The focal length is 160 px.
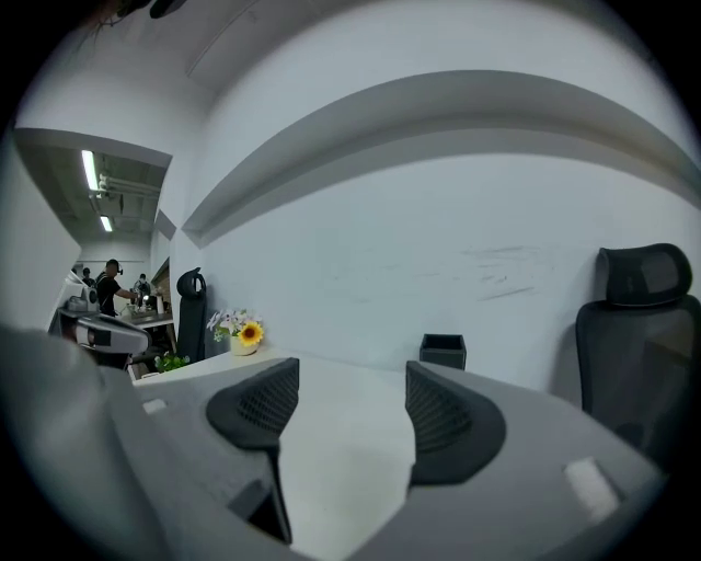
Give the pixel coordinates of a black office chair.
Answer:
(638, 330)

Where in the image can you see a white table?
[343, 450]

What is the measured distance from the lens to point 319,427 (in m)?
0.23

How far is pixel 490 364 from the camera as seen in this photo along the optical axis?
31.3cm

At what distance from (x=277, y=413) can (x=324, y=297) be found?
44.5cm

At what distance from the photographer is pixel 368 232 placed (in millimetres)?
441

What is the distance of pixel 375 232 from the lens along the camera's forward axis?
43.3cm

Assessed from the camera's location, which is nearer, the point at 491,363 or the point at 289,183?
the point at 491,363

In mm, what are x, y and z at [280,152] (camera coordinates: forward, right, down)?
(463, -243, -439)

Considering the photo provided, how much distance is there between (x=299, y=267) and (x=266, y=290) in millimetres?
203

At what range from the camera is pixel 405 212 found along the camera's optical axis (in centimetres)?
39.6

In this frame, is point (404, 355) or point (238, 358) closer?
point (404, 355)

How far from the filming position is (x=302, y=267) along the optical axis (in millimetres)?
540

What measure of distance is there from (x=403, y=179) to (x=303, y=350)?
0.62m

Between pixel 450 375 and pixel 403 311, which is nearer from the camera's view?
pixel 450 375

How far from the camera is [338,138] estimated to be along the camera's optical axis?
43.7 centimetres

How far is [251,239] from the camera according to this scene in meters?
0.67

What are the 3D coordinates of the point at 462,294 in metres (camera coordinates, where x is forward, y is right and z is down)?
(0.347, 0.262, 0.034)

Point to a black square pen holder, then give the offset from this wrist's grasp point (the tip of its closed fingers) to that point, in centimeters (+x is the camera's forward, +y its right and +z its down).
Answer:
(443, 350), offset (16.0, 17.4, 7.6)

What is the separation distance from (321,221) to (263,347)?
1.815 ft

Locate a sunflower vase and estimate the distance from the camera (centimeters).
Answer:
(242,334), 50.5 centimeters
